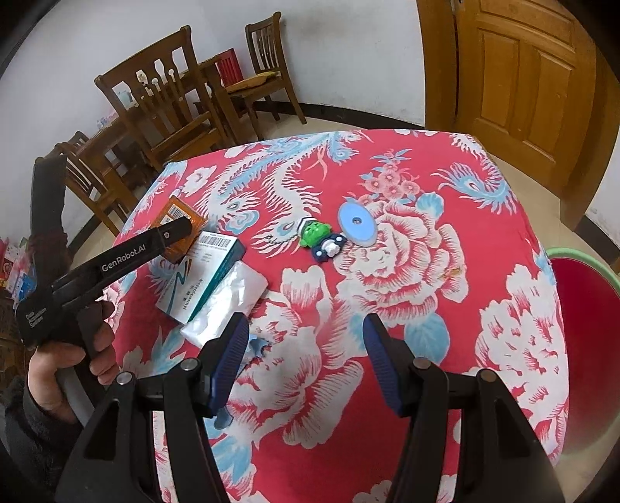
1. the camera and the blue disc near (357,224) less than 10 in apart?
Yes.
2. Given 4.1 in, is the silver foil packet near (229,306) nearer the camera than that?
No.
3. If I drew a straight line from the blue disc near (357,224) to the green toy keychain near (320,238), how long would it be?
Taking depth into account, the blue disc near (357,224) and the green toy keychain near (320,238) are 1.4 in apart.
4. quick check: the spot at pixel (438,123) or the green toy keychain near (320,238) closer to cam?
Depth-wise, of the spot at pixel (438,123) and the green toy keychain near (320,238), the nearer is the green toy keychain near (320,238).
5. what depth is the spot at pixel (413,358) at
Looking through the camera, the spot at pixel (413,358) is about 3.1 in away.
6. Give the depth of the spot at pixel (183,262) relative to the camera.
The camera sees the spot at pixel (183,262) at a depth of 8.0 in.
